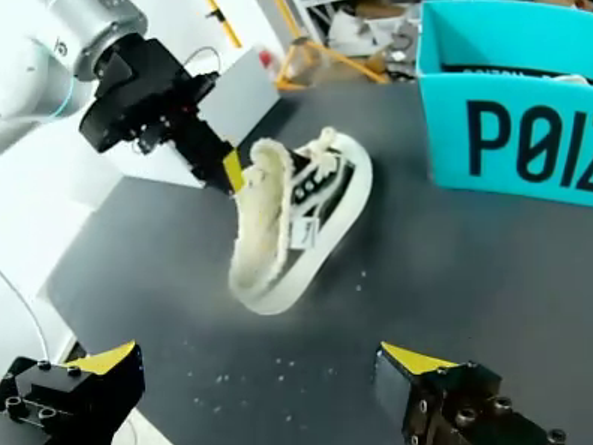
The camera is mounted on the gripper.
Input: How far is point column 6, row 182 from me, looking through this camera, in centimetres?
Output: 101.4cm
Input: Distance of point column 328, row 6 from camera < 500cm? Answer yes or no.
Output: yes
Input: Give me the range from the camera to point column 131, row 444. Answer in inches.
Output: 39.6in
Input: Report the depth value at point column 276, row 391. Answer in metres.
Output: 0.287m
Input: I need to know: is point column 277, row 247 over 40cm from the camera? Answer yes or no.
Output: no
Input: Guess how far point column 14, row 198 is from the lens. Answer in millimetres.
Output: 1059mm
